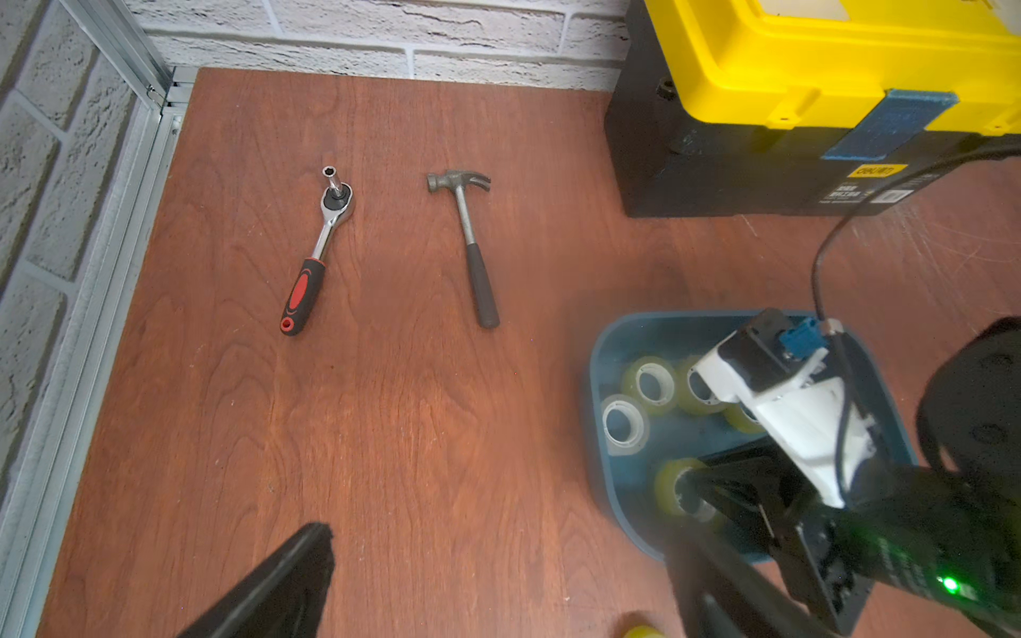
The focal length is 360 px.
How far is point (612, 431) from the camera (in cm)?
30.6
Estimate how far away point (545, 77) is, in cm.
47.8
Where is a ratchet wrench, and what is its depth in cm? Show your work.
Position in the image: (338, 195)
Edge pixels: (297, 333), (340, 182)
Size in the image = sqrt((340 - 297)**2 + (333 - 182)**2) = 157 px
Actual size ~ 14.4 cm
Distance from the camera = focal length * actual size / size in the image = 360 * 14.4 / 157 = 33.0 cm
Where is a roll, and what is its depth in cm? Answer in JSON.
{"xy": [625, 439], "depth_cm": 30.2}
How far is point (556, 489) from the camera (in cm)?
29.7
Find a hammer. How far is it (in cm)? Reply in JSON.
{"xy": [452, 180], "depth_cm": 37.7}
